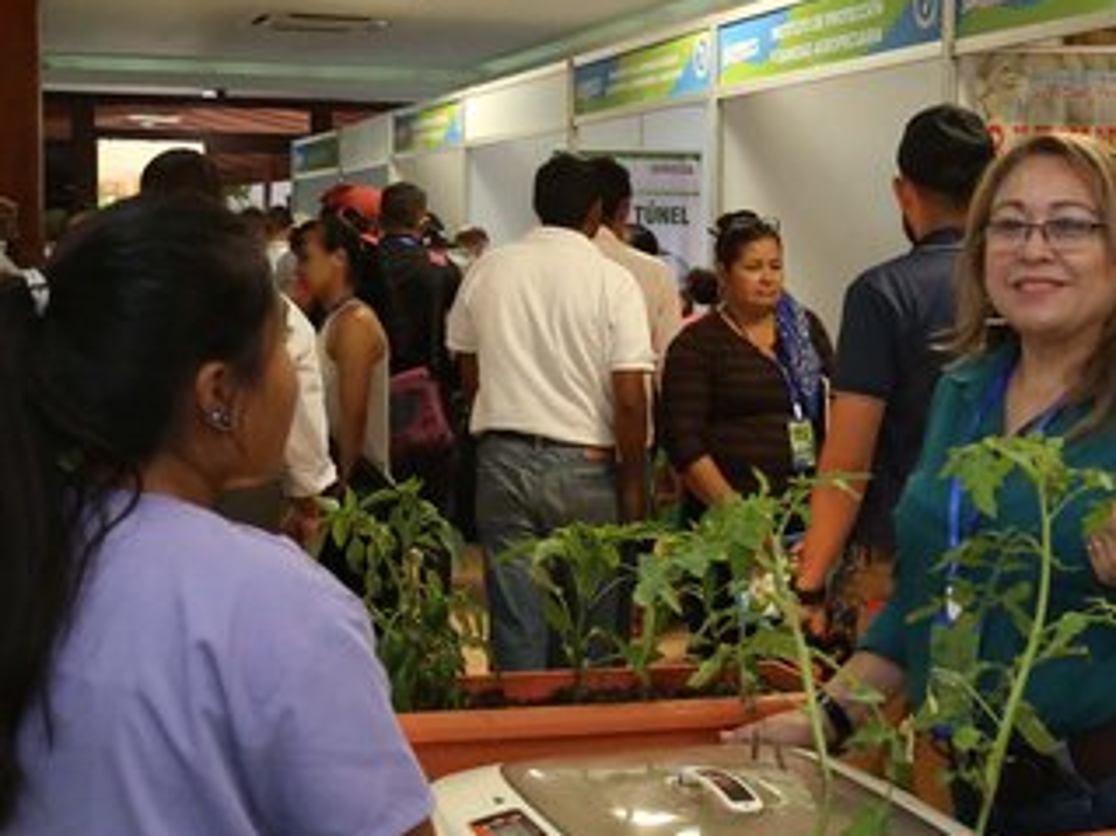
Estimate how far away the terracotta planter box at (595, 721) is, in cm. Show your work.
Endpoints: (404, 733), (792, 684)
Physical size: about 37.0 cm
Size in the image = sqrt((792 - 404)^2 + (733 - 684)^2) = 391 px
Focal length: about 2190 px
Depth = focal length * physical size / size in the image = 2190 * 37.0 / 391 = 207.2 cm
